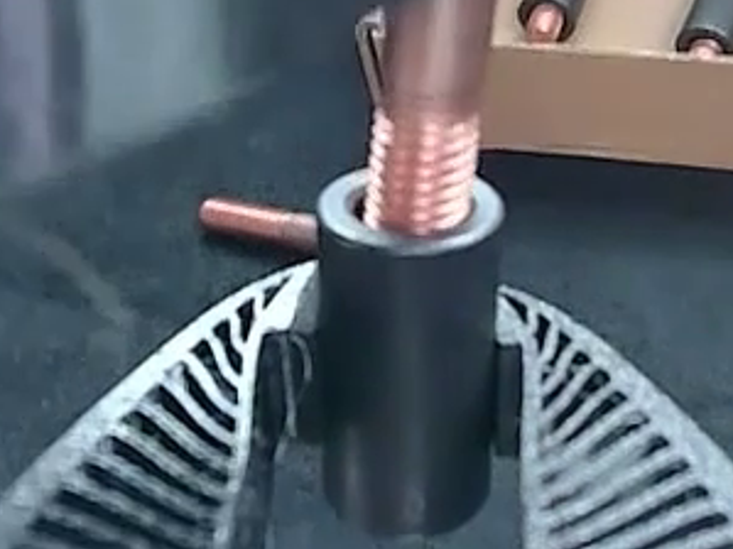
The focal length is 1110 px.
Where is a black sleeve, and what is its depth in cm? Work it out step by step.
Pixel: (413, 349)
Endpoints: (311, 353), (497, 362)
Size in the image = √((497 - 311)² + (362 - 353)²) = 186 px
Real size ≈ 2.0 cm
Distance from the camera = focal length × real size / size in the image = 1110 × 2.0 / 186 = 11.9 cm
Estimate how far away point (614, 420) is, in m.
0.10
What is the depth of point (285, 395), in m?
0.12
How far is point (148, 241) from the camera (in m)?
0.31
